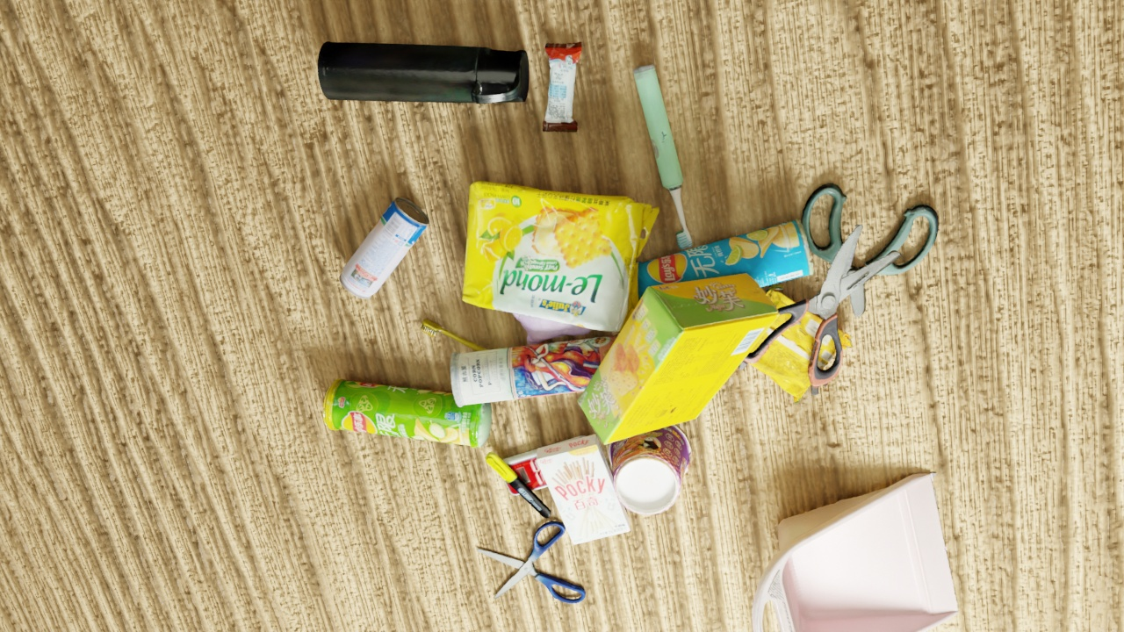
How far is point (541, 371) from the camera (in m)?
0.997
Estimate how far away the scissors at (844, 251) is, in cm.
96.4
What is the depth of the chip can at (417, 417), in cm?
109.2
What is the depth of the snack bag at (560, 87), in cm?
96.1
